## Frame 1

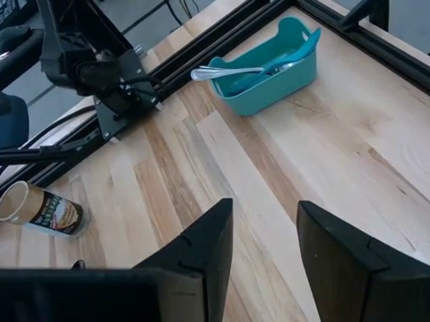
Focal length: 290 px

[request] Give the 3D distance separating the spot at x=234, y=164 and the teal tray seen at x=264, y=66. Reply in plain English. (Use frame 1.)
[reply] The real-world distance between the spot at x=234, y=164 and the teal tray seen at x=264, y=66 is approximately 6.9 inches.
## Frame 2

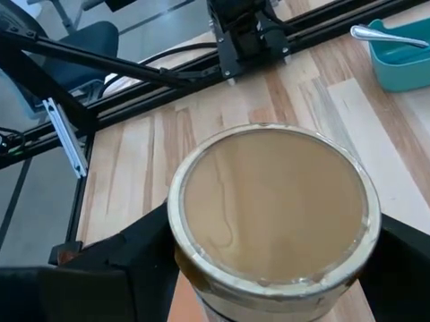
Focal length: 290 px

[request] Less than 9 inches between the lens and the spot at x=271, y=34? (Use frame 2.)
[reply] No.
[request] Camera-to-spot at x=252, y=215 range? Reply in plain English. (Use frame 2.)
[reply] Relative to the camera, the spot at x=252, y=215 sits at a depth of 3.2 inches.
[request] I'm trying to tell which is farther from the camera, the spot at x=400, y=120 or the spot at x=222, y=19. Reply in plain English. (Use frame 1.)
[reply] As for the spot at x=400, y=120 and the spot at x=222, y=19, the farther away is the spot at x=222, y=19.
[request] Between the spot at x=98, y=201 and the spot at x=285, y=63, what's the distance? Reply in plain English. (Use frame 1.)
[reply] The distance of the spot at x=98, y=201 from the spot at x=285, y=63 is about 14.8 inches.
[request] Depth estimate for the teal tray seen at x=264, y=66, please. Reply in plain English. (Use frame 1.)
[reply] Along the camera's viewing axis, the teal tray seen at x=264, y=66 is 18.5 inches out.
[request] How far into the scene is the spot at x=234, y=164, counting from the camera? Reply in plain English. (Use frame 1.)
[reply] From the lens, the spot at x=234, y=164 is about 16.6 inches away.
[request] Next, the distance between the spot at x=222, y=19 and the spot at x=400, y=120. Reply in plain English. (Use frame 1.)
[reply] distance from the spot at x=222, y=19 to the spot at x=400, y=120 is roughly 15.4 inches
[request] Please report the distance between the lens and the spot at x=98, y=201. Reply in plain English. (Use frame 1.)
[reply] Along the camera's viewing axis, the spot at x=98, y=201 is 20.1 inches out.
